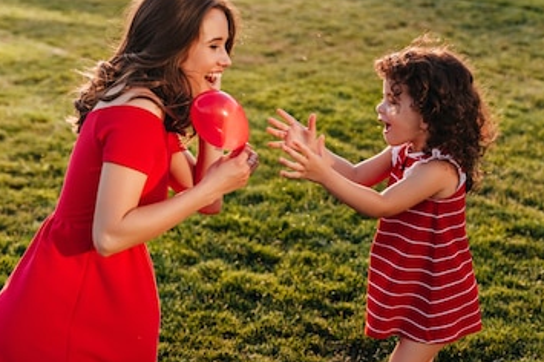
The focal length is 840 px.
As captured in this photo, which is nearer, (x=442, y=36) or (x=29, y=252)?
(x=29, y=252)

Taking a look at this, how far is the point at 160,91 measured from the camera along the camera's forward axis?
3.06m

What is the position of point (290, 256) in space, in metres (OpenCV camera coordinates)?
(0.12, 0.50, 5.45)

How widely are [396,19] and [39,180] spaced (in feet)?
30.0

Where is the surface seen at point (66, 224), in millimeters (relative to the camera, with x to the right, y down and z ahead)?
(-786, 167, 3169)

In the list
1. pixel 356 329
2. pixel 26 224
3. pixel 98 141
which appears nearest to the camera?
pixel 98 141

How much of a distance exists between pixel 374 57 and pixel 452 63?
329 inches

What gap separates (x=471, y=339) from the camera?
4502mm

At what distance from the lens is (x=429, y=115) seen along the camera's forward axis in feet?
10.6

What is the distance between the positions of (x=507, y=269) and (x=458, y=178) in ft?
7.37

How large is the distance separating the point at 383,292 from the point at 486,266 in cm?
216

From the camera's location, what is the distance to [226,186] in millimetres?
3043

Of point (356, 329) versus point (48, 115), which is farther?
point (48, 115)

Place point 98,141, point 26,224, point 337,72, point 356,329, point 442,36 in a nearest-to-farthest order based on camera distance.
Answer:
point 98,141, point 356,329, point 26,224, point 337,72, point 442,36

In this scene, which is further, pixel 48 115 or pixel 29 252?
pixel 48 115

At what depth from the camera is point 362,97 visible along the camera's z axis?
927cm

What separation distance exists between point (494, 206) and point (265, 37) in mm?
7124

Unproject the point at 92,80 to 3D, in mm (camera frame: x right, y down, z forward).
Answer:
(-689, -385, 3213)

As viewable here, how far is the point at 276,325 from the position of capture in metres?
4.67

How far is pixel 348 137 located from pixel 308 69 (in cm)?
292

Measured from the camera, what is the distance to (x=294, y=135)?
3.01 meters

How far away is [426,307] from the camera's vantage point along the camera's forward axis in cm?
337

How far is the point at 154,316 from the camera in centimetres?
340
